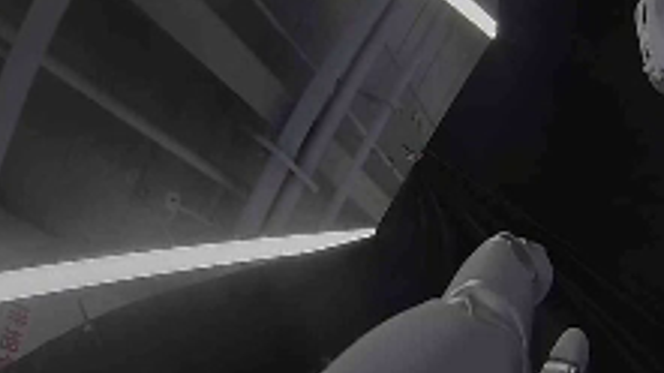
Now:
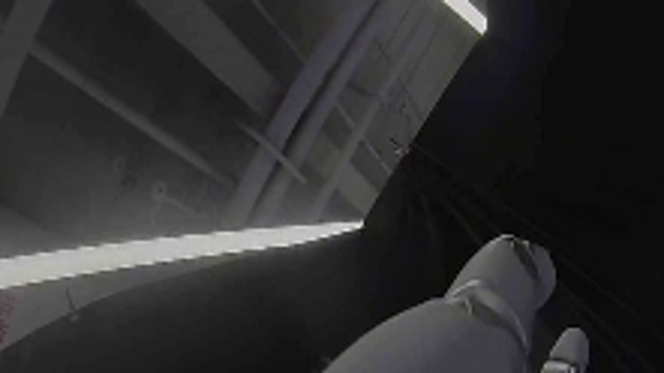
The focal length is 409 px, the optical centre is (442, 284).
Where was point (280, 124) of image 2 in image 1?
[292, 133]
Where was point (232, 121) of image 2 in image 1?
[244, 131]
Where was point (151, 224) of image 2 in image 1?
[164, 233]
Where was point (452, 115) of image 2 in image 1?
[464, 121]
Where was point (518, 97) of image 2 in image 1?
[530, 101]
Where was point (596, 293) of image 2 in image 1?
[611, 297]
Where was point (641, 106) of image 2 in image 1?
[654, 108]
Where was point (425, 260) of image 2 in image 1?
[438, 266]
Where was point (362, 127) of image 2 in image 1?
[373, 134]
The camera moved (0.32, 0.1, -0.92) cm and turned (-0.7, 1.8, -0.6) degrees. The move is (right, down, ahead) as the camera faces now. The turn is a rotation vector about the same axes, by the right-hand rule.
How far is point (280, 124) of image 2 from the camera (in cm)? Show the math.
In image 1: (292, 133)
Lens distortion: too large to triangulate
Estimated depth: about 243.3 cm
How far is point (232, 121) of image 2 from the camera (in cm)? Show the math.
In image 1: (244, 131)
Lens distortion: too large to triangulate
Estimated depth: about 223.7 cm
